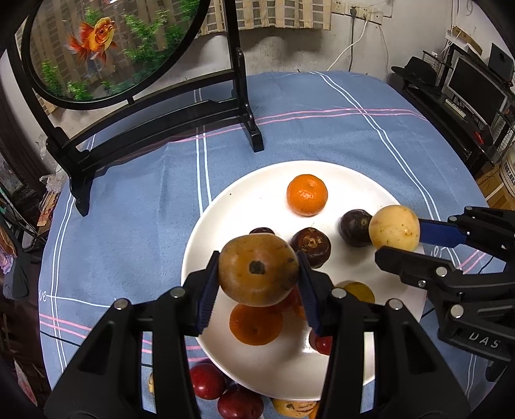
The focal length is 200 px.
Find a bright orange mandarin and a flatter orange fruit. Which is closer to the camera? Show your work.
Bright orange mandarin: at (307, 194), depth ≈ 19.7 cm
Flatter orange fruit: at (256, 324), depth ≈ 13.5 cm
Comparison: 13.5 < 19.7
Closer to the camera: flatter orange fruit
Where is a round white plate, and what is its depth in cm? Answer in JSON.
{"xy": [360, 180], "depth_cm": 21.5}
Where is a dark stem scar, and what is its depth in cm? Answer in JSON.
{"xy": [258, 269], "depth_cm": 9.7}
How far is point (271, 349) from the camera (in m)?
0.147
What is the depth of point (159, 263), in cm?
20.4
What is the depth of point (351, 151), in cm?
26.8
